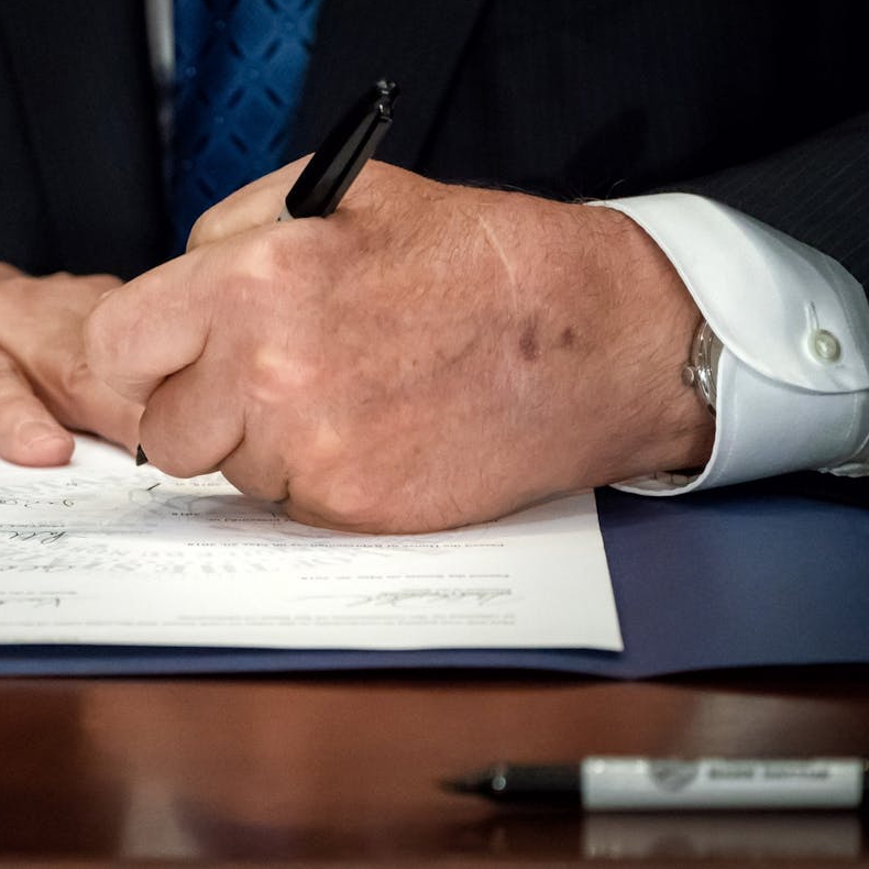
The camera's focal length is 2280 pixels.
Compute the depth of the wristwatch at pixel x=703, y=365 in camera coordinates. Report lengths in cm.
roughly 64.5 cm
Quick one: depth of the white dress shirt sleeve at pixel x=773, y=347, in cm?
roughly 64.8 cm
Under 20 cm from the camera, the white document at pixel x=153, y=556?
no
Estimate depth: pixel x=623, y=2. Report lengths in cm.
roughly 84.3 cm
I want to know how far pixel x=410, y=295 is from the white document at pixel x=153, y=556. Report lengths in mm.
roughly 104 mm
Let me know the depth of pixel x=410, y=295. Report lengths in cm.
roughly 61.9 cm
